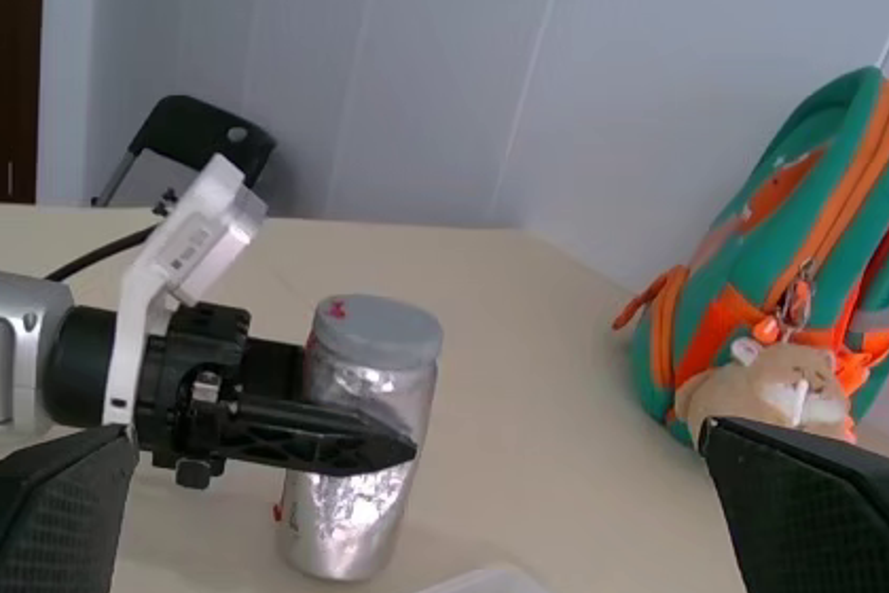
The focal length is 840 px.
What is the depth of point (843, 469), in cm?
7.7
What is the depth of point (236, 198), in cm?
27.9
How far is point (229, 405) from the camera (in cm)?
29.5
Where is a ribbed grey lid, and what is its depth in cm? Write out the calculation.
Position in the image: (373, 331)
Endpoints: (314, 331), (441, 331)
Size in the image = 441 - 314 = 127 px
True size ≈ 5.1 cm
Depth = focal length * true size / size in the image = 840 * 5.1 / 127 = 33.7 cm
